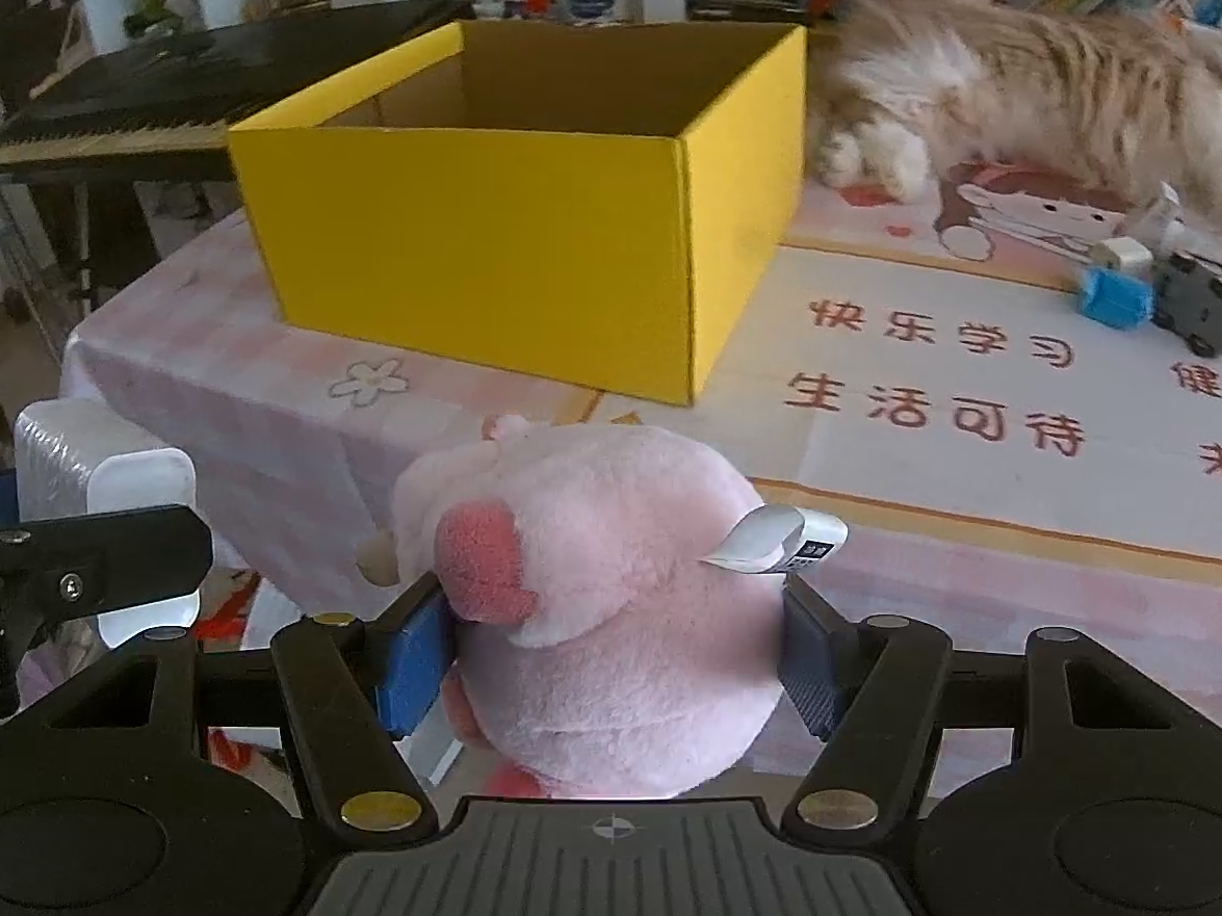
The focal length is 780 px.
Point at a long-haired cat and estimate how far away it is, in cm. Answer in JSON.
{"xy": [1085, 105], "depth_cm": 45.4}
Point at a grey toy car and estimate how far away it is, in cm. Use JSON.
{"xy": [1204, 303], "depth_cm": 31.3}
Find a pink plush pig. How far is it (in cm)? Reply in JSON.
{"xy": [596, 594], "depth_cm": 10.8}
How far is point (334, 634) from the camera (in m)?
0.089
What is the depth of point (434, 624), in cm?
10.8
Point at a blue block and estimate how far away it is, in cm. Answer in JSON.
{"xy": [1116, 297], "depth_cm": 33.8}
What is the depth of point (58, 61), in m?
1.508
